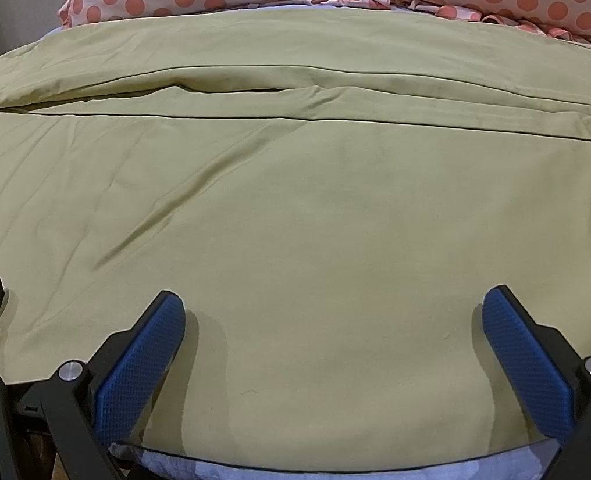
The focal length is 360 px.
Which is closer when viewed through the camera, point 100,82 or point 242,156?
point 242,156

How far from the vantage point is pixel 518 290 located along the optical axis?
11.3 centimetres

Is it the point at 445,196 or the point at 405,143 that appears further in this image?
the point at 405,143

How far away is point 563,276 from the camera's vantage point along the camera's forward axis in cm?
11.2

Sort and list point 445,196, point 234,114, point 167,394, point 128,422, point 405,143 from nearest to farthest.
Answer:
point 128,422 → point 167,394 → point 445,196 → point 405,143 → point 234,114

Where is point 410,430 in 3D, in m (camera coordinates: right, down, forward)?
(0.031, 0.056, 0.089)

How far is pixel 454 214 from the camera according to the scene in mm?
139

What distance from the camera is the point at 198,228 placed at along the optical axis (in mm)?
146

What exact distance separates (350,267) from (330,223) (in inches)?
0.89

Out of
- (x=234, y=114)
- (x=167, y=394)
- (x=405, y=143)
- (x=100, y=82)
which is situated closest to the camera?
(x=167, y=394)

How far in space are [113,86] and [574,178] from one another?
0.313 m

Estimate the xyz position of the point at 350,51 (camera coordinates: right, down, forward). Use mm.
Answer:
(38, -137, 234)

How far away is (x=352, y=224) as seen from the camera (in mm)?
141

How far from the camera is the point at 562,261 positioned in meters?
0.116

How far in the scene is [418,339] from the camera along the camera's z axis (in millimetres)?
108

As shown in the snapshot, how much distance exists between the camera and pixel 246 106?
0.202 m

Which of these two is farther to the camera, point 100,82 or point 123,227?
point 100,82

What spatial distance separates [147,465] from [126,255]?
0.085 meters

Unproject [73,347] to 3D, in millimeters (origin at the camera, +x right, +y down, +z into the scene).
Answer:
(-84, 43, 112)

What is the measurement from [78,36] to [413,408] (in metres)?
0.521

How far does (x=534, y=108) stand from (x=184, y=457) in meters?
0.262

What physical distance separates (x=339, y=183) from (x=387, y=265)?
1.86 inches

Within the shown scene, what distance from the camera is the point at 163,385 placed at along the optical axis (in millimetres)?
105
